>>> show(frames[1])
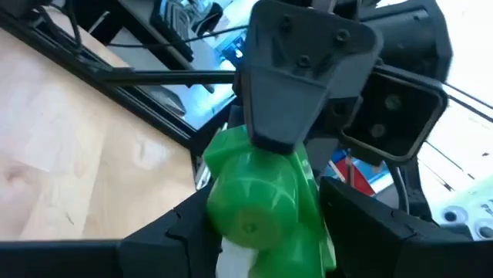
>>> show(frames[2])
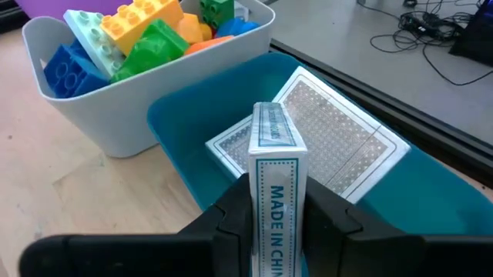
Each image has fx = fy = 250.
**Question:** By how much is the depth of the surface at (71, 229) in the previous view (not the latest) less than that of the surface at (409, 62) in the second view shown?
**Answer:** 156.5cm

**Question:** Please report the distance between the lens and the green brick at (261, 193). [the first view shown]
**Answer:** 6.9cm

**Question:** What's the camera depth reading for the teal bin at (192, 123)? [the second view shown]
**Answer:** 20.7cm

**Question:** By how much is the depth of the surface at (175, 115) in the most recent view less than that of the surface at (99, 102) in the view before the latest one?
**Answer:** 20.4cm

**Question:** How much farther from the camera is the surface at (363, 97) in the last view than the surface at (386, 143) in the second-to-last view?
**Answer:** 9.1cm

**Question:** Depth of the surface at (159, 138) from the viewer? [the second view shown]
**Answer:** 16.2cm

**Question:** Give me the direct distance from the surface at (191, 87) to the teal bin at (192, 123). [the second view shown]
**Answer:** 3.1cm

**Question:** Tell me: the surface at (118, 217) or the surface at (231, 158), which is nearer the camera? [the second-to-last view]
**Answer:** the surface at (231, 158)

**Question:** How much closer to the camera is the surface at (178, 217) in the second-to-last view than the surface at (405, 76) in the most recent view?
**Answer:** 163.2cm

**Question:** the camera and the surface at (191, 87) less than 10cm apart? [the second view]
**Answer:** no

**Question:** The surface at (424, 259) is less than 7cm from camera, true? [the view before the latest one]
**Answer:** yes

